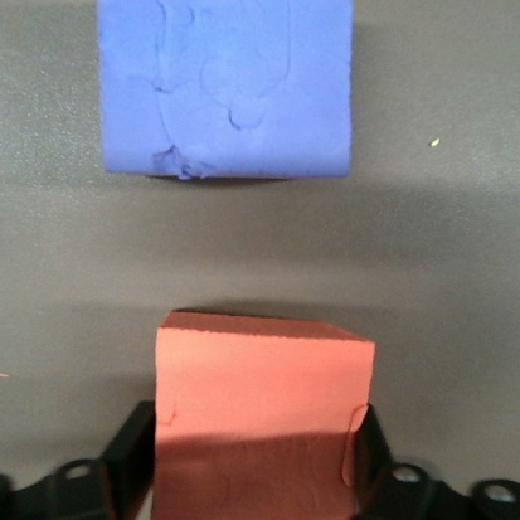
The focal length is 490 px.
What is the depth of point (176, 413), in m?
0.136
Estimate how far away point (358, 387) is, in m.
0.141
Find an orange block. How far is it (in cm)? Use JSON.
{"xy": [263, 398], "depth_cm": 13.8}
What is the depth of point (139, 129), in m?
0.118
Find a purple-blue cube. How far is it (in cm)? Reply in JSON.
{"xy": [227, 45], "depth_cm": 11.8}
